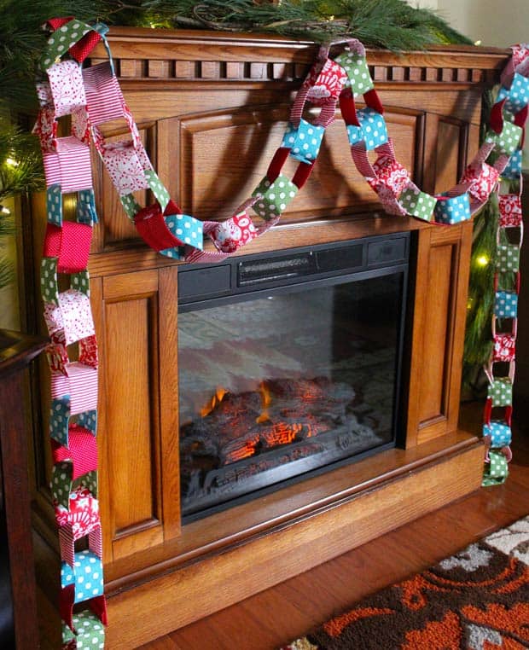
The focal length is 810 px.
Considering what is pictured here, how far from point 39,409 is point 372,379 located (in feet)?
3.07

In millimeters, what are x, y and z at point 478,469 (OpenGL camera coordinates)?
(656, -444, -2480)

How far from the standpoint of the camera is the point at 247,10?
5.59 feet

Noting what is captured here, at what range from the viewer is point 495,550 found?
2.16m

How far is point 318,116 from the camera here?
71.3 inches

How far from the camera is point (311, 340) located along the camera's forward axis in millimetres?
2164

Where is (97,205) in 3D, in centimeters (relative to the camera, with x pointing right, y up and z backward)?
(-33, 24, -159)

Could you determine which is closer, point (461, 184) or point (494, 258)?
point (461, 184)

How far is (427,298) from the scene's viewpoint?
2.28m

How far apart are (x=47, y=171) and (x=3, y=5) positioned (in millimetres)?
278

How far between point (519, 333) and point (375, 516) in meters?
1.06

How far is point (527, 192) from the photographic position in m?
2.81

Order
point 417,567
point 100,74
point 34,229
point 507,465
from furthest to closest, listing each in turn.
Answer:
1. point 507,465
2. point 417,567
3. point 34,229
4. point 100,74

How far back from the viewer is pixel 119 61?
4.91 ft

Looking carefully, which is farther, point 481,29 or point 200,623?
point 481,29

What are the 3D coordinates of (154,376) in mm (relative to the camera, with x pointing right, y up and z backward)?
(-241, -113, -1764)

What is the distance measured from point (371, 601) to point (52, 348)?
1002mm

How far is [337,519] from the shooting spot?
83.3 inches

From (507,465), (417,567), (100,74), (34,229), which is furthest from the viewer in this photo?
(507,465)

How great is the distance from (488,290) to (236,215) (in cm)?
137

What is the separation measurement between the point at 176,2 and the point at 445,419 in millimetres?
1429

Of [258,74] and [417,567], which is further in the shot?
[417,567]

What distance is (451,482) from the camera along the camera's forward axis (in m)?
2.40
